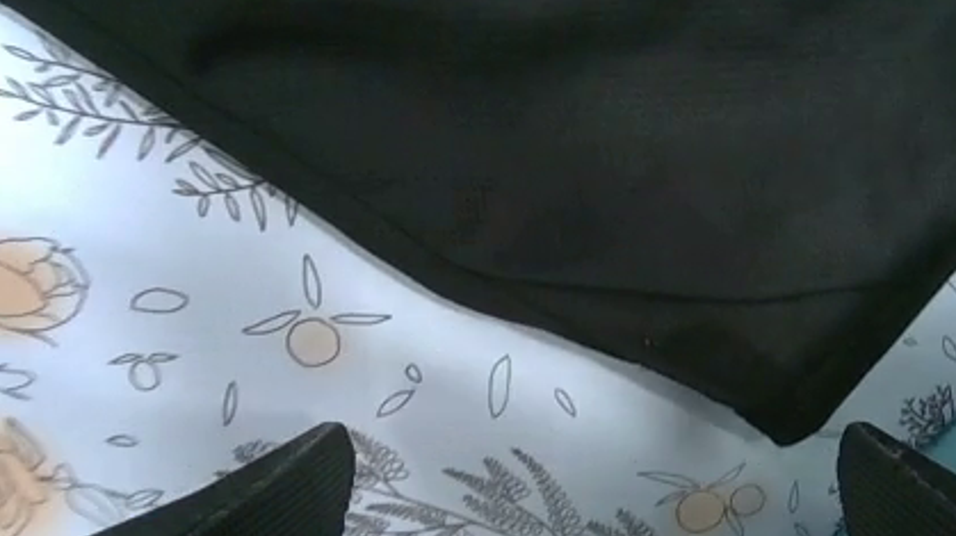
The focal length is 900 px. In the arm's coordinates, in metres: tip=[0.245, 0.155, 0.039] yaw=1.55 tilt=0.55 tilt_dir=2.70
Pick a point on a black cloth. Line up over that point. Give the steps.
Black cloth: at (678, 65)
Where the gripper would land: (561, 379)
Gap right in the image ≈ 0.020 m
Gap up in the image ≈ 0.058 m
Image right, in the arm's axes = (cos(yaw), sin(yaw)) = (cos(1.55), sin(1.55)) = (0.021, 1.000)
Image up, in the arm's axes = (-sin(yaw), cos(yaw)) = (-1.000, 0.021)
Move = gap right · image right + gap up · image up = 0.020 · (0.021, 1.000) + 0.058 · (-1.000, 0.021) = (-0.058, 0.021) m
New position = tip + move = (0.245, 0.155) + (-0.058, 0.021) = (0.187, 0.176) m
Length of the move = √((-0.058)² + 0.021²) = 0.062 m
Lined up before the move (within 0.02 m)? 0.062 ≥ 0.02, so no
